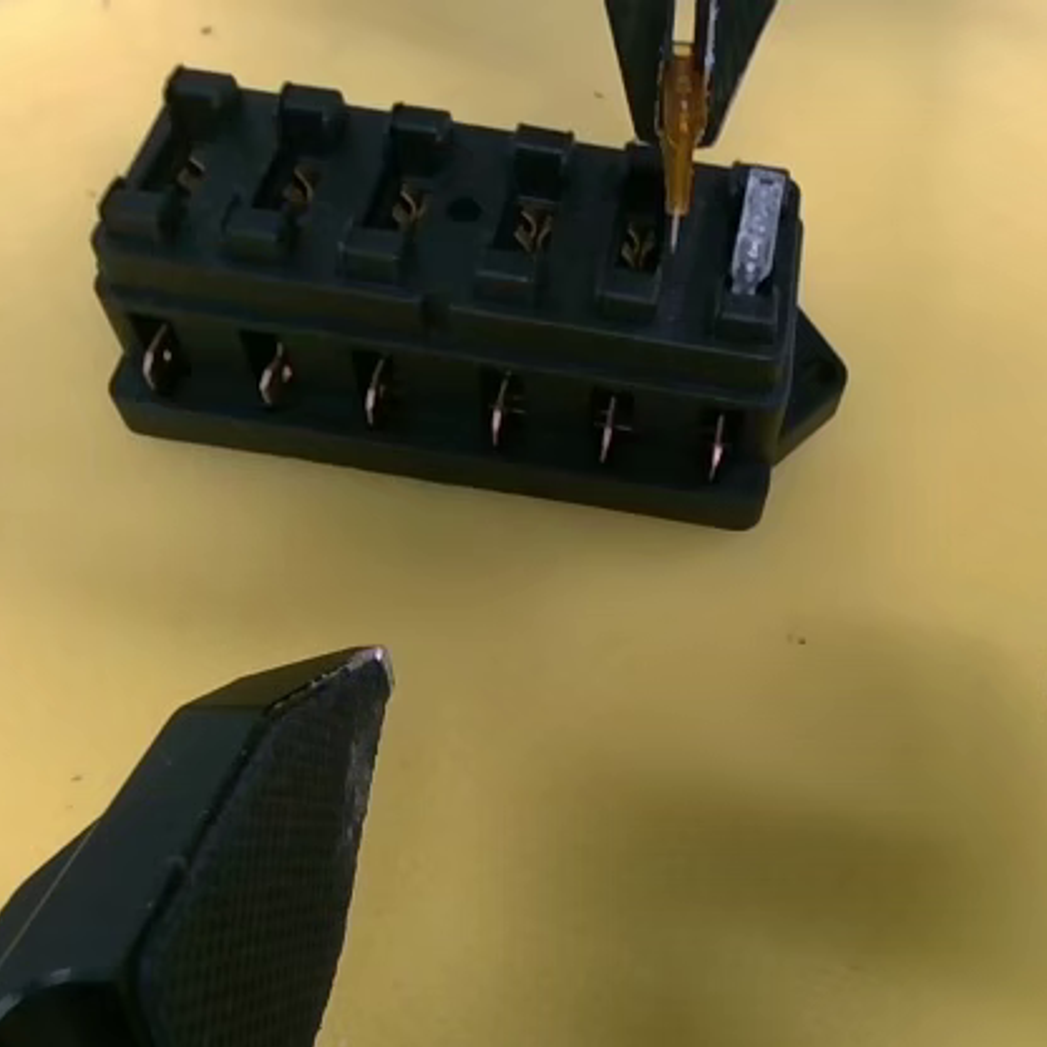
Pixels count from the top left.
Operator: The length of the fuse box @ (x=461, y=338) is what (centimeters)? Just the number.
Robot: 10.0
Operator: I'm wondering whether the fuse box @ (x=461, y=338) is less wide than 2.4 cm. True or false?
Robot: false
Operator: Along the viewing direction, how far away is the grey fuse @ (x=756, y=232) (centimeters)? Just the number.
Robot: 12.6
